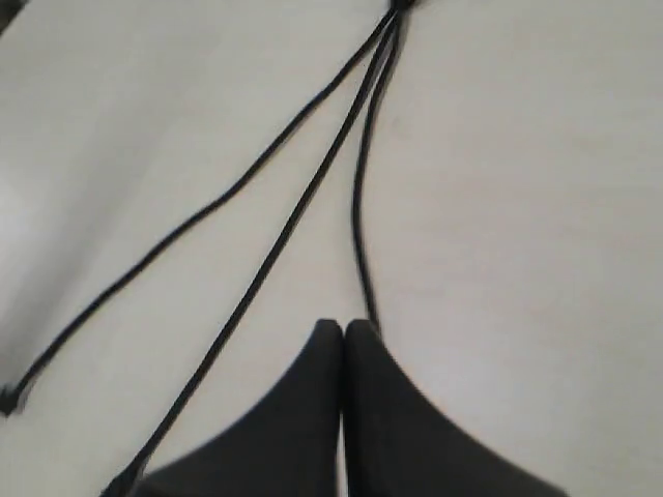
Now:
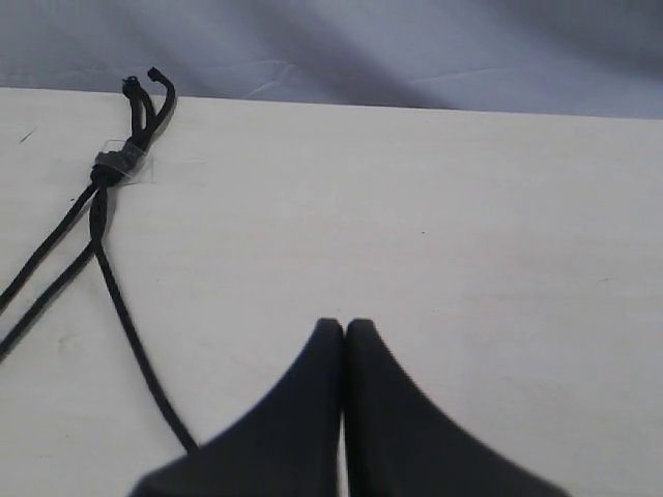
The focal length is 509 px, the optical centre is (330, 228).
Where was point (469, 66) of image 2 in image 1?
out of view
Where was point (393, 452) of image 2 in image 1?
on the gripper
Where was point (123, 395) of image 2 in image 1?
[454, 161]
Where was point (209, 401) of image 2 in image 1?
[530, 164]
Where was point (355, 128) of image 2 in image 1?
out of view
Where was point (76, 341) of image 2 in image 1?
[408, 125]
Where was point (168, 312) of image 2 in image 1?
[482, 100]
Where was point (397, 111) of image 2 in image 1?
out of view
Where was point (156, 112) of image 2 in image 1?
out of view
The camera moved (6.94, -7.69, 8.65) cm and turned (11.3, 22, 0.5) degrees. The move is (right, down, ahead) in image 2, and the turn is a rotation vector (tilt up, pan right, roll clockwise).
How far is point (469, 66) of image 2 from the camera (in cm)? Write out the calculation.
Same point in image 1: out of view, so can't triangulate
Depth ≈ 72.1 cm
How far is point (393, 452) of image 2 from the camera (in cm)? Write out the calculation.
Same point in image 1: it moves with the camera, so can't triangulate
Depth ≈ 6.6 cm
